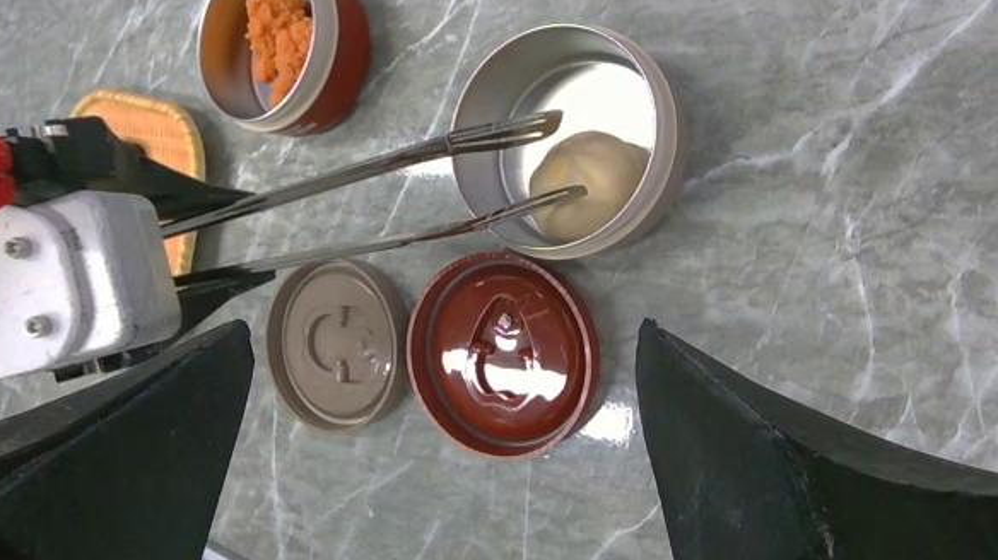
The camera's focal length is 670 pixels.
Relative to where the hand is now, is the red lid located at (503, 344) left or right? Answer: Should be right.
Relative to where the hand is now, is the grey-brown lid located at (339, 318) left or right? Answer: Should be left.
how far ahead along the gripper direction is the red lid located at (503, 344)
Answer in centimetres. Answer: It's 12.9 centimetres.
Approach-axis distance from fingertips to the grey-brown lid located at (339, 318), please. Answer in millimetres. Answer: 175 millimetres forward.
